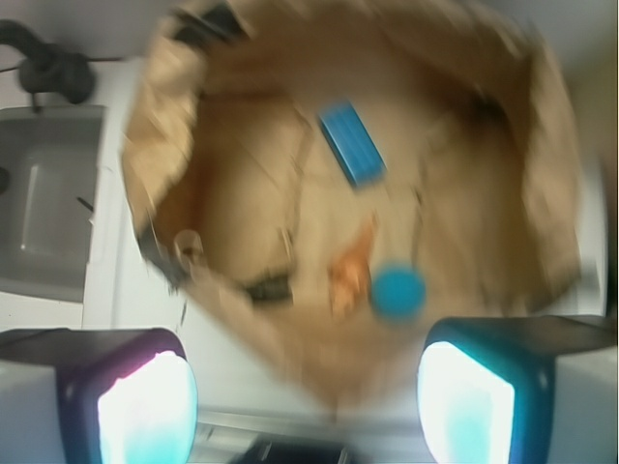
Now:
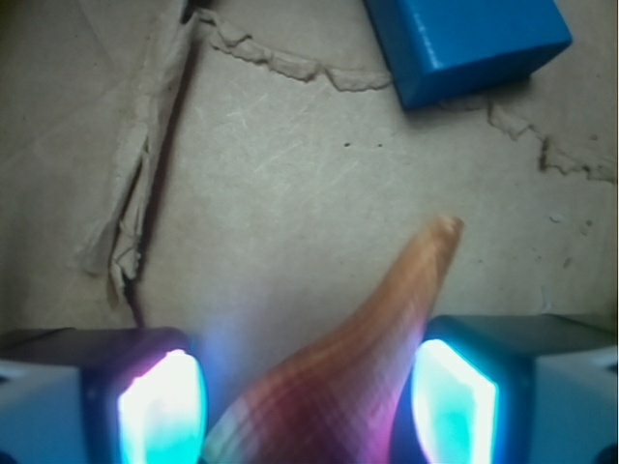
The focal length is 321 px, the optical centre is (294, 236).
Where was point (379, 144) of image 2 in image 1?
[347, 196]
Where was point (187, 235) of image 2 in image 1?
[305, 225]
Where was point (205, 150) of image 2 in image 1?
[306, 204]
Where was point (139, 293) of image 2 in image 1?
[296, 241]
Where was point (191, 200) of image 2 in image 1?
[304, 217]
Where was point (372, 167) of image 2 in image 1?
[346, 202]
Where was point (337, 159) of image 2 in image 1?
[337, 201]
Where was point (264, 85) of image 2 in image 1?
[317, 186]
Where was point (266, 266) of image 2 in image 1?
[325, 229]
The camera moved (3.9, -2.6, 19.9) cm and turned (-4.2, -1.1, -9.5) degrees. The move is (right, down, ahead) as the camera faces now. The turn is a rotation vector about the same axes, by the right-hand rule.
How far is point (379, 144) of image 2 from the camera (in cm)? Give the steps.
Same point in image 1: (347, 196)
Lens distortion: small
Without the rotation = (347, 196) rotated by (4.2, 1.1, 9.5) degrees = (362, 182)
Shift in y = 182 - 144 = 38 px
Pixels from centre = 182 - 236 = -54 px
Depth = (focal length * move down - pixels from centre * move ahead) / shift = (321 * (-2.6) - (-54) * 19.9) / 38 = (-834.6 - (-1074.6)) / 38 = 240 / 38 = 6.3 cm
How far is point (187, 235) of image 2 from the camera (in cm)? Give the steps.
Same point in image 1: (305, 225)
Lens distortion: small
Without the rotation = (305, 225) rotated by (4.2, 1.1, 9.5) degrees = (315, 204)
Shift in x = 315 - 187 = 128 px
Pixels from centre = 315 - 294 = 21 px
Depth = (focal length * move right - pixels from centre * move ahead) / shift = (321 * 3.9 - 21 * 19.9) / 128 = (1251.9 - 417.9) / 128 = 834 / 128 = 6.5 cm
